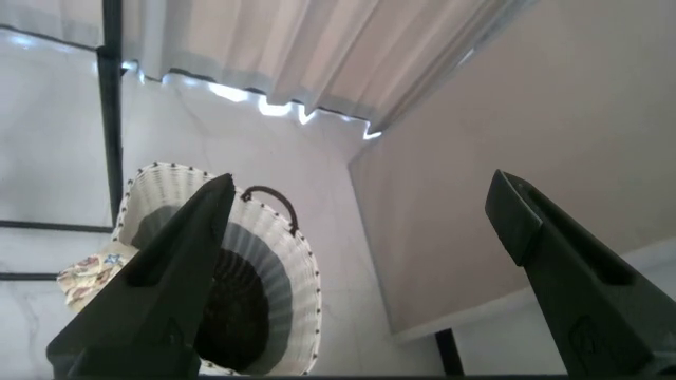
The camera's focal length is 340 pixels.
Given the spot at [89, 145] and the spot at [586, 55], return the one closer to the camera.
The spot at [586, 55]
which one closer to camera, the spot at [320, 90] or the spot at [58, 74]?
The spot at [58, 74]
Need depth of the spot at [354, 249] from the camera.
4.6 ft
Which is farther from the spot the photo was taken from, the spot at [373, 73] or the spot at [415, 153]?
The spot at [373, 73]
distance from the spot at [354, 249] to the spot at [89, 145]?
3.3 ft
